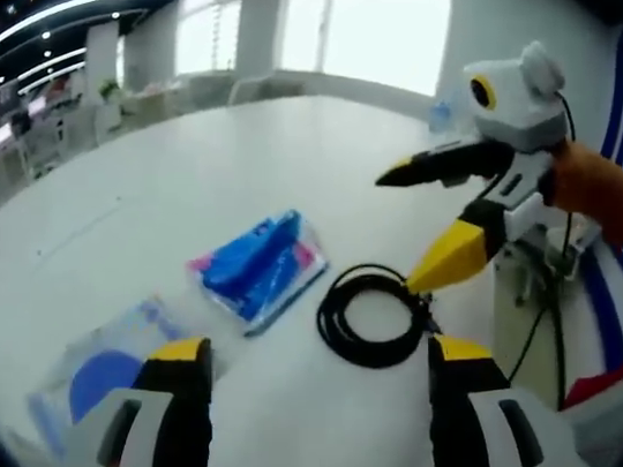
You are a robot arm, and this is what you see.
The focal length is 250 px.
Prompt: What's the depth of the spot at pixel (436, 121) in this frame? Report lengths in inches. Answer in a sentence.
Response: The spot at pixel (436, 121) lies at roughly 43.1 inches from the camera.

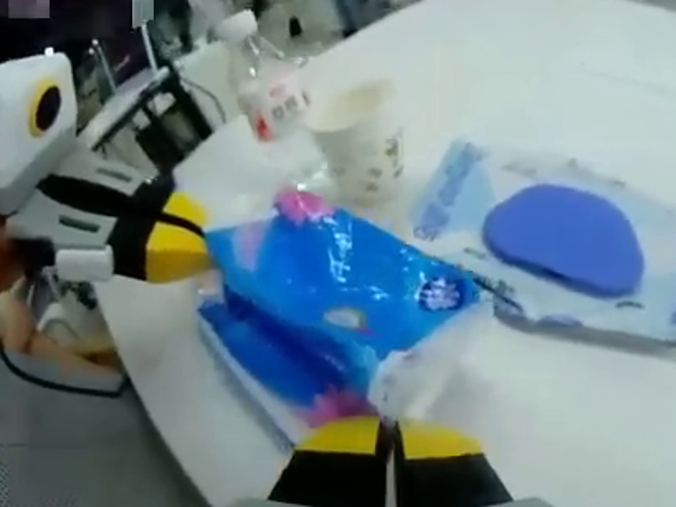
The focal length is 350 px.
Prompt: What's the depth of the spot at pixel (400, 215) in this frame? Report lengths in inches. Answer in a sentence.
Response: The spot at pixel (400, 215) lies at roughly 10.6 inches from the camera.

